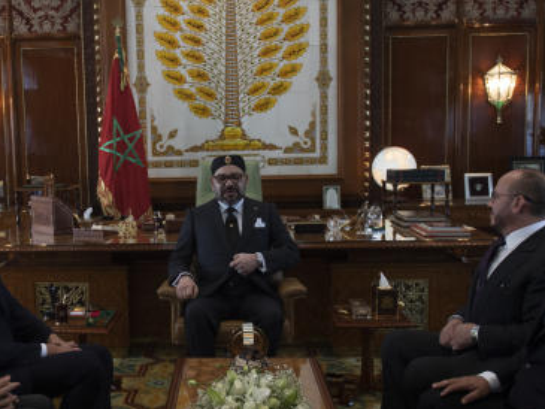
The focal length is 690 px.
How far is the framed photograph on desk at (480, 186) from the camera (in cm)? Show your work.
Edges: (478, 172), (478, 204)
Actual size ≈ 30.4 cm
Size in pixels = 204 − 172 = 32 px
Distance = focal length × actual size / size in pixels = 690 × 30.4 / 32 = 655.5 cm
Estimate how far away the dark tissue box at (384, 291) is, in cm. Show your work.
Edges: (382, 271), (383, 316)
Actual size ≈ 24.6 cm
Size in pixels = √((383 − 382)² + (316 − 271)²) = 45 px
Distance = focal length × actual size / size in pixels = 690 × 24.6 / 45 = 377.2 cm
